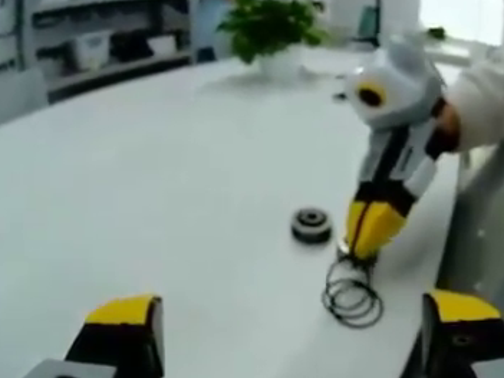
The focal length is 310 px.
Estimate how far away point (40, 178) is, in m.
0.395
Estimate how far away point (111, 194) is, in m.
0.366
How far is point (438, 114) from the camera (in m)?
0.248
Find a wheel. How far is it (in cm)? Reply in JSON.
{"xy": [310, 223], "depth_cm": 29.9}
